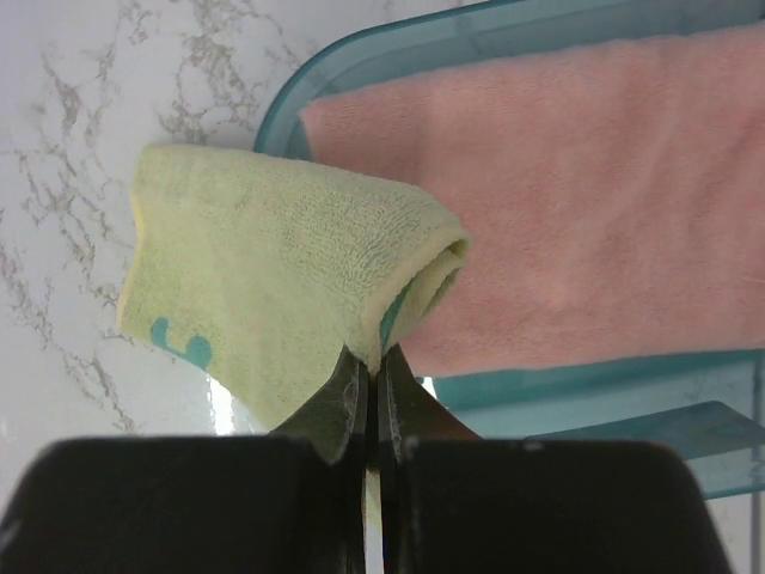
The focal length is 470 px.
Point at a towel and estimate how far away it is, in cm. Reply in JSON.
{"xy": [599, 168], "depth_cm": 24.6}
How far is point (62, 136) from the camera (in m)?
0.31
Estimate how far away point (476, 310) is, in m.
0.26
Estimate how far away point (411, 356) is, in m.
0.27
